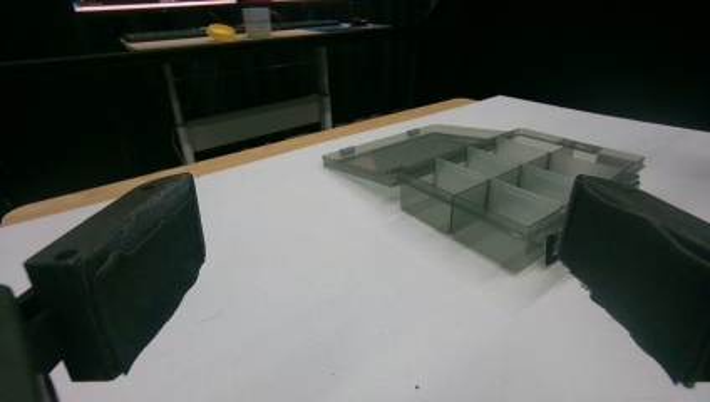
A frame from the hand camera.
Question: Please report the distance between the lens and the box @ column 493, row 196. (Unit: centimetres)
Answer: Approximately 31.4 cm

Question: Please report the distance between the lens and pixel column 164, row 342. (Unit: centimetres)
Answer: Approximately 22.2 cm

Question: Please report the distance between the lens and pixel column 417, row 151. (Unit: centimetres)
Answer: Approximately 47.1 cm

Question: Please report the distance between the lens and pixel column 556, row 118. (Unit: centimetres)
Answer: Approximately 60.8 cm

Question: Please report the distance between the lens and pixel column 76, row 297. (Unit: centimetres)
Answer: Approximately 5.7 cm

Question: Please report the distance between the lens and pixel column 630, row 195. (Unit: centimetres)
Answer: Approximately 7.8 cm

